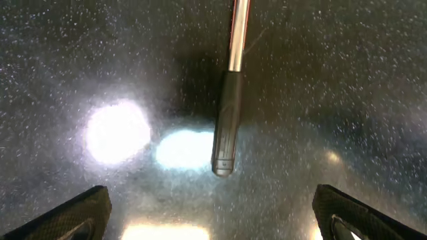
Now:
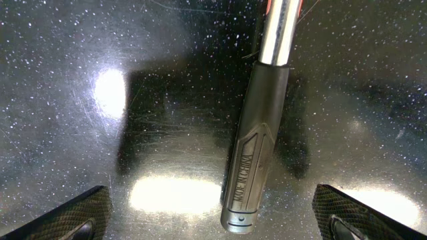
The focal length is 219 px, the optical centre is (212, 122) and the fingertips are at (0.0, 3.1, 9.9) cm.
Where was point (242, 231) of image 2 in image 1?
[225, 172]
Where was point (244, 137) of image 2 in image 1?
[222, 110]
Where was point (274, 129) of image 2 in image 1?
[237, 106]
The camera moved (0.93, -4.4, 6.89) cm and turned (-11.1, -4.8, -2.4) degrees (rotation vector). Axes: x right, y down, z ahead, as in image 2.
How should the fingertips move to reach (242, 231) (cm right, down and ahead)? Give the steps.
Same point in image 1: (225, 172)
Lens distortion: small
Without the rotation = (225, 172) rotated by (11.1, 4.8, 2.4) degrees = (242, 130)
Parallax in y = 130 - 231 = -101 px
Pixels from centre = 130 - 122 = 8 px
Depth = (focal length × move down - pixels from centre × move ahead) / parallax = (219 × (-4.4) - 8 × 6.89) / (-101) = (-963.6 - 55.12) / (-101) = -1018.72 / (-101) = 10.1 cm
Right of the camera = (x - centre x) × depth / focal length = (242 - 212) × 10.1 / 219 = 1.4 cm
Down from the camera = (y - centre y) × depth / focal length = (231 - 122) × 10.1 / 219 = 5.0 cm
Offset = (right, down, depth) - fingertips = (1.4, 5.0, 10.1) - (0.0, 3.1, 9.9) = (1.4, 1.9, 0.2) cm
Is that point where the fingertips would close? no
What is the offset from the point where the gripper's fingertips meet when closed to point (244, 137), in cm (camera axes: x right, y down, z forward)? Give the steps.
Same point in image 1: (222, 110)
Lens distortion: small
Without the rotation = (222, 110) rotated by (11.1, 4.8, 2.4) degrees = (243, 67)
Parallax in y = 67 - 137 = -70 px
Pixels from centre = 67 - 122 = -55 px
Depth = (focal length × move down - pixels from centre × move ahead) / parallax = (219 × (-4.4) - (-55) × 6.89) / (-70) = (-963.6 - (-378.95)) / (-70) = -584.65 / (-70) = 8.4 cm
Right of the camera = (x - centre x) × depth / focal length = (244 - 212) × 8.4 / 219 = 1.2 cm
Down from the camera = (y - centre y) × depth / focal length = (137 - 122) × 8.4 / 219 = 0.6 cm
Offset = (right, down, depth) - fingertips = (1.2, 0.6, 8.4) - (0.0, 3.1, 9.9) = (1.2, -2.5, -1.5) cm
Is that point where the fingertips would close? no
